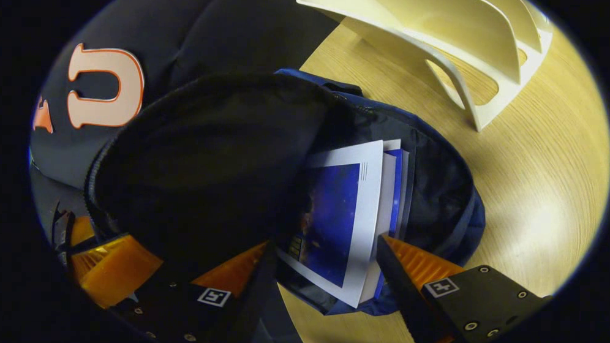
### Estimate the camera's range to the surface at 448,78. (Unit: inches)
6.4 in.

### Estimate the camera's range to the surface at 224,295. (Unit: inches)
2.7 in.

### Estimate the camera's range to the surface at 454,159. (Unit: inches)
5.7 in.

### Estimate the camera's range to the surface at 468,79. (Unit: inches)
5.5 in.

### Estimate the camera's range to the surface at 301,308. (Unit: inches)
12.1 in.

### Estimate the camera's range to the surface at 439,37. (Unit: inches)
6.3 in.

